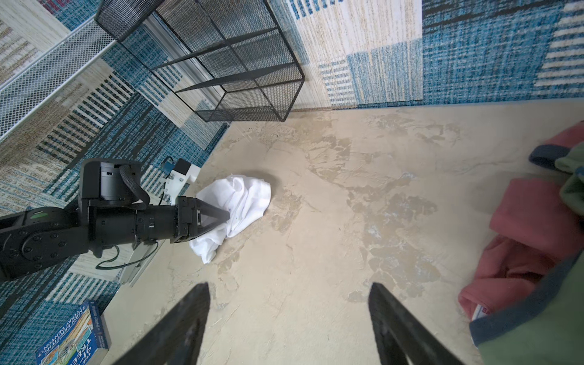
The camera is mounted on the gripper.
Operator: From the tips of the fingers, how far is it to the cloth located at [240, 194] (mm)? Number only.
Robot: 356
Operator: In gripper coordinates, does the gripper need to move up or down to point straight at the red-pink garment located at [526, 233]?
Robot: down
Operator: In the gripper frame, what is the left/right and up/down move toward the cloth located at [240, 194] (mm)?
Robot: 98 left and 134 down
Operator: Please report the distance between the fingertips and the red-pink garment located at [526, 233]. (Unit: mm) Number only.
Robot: 232
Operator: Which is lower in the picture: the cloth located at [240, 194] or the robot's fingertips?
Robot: the robot's fingertips
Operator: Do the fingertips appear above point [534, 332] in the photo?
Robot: yes
